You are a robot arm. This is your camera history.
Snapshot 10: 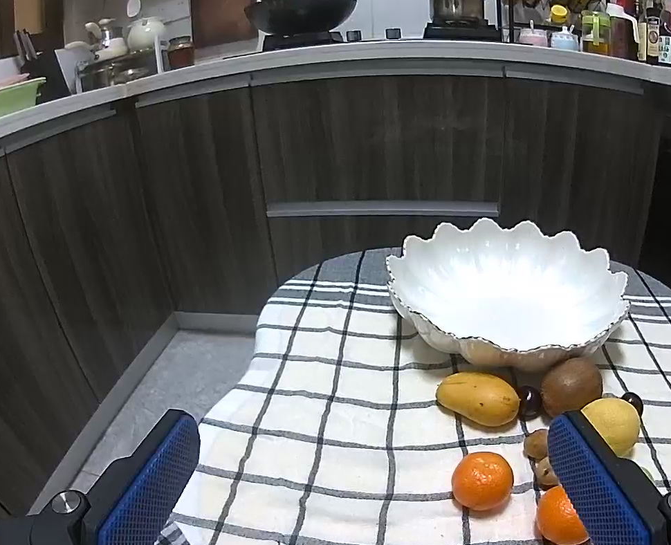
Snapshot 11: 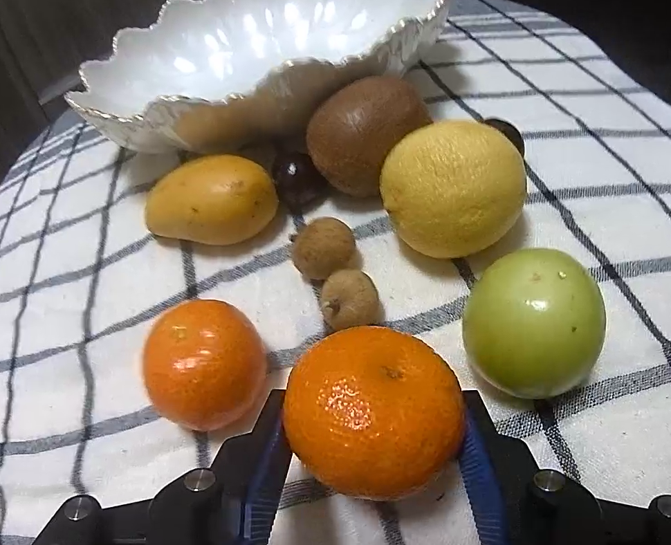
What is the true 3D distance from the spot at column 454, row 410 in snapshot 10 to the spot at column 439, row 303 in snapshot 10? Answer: 17.9 centimeters
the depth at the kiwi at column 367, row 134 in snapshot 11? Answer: 17.7 centimeters
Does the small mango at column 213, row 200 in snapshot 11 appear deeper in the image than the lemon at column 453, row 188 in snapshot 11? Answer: yes
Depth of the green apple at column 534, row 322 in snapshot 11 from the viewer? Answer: 10.6 centimeters
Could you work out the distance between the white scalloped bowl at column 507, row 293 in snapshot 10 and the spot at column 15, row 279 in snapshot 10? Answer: 88.9 centimeters
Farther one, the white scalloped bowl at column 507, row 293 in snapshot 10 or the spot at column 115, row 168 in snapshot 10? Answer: the spot at column 115, row 168 in snapshot 10
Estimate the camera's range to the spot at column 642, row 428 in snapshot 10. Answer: 29.7 centimeters
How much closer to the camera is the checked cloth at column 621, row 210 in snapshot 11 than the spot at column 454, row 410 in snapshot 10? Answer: 18.0 centimeters
